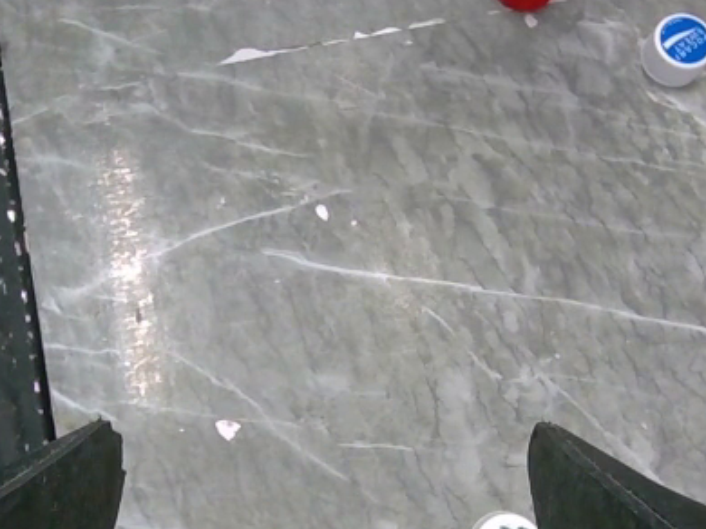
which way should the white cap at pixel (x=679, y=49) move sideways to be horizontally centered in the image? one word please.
left
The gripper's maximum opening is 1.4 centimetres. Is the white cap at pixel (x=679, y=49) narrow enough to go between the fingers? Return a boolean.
false
